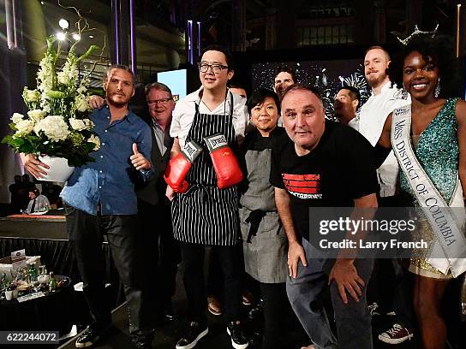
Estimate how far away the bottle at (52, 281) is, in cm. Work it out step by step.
Endpoints: (52, 272), (51, 291)
Physical size: about 15.7 cm
Apparent size = sqrt((52 - 51)^2 + (291 - 272)^2) = 19 px
Focal length: about 380 px
Depth = focal length * physical size / apparent size = 380 * 15.7 / 19 = 314.0 cm
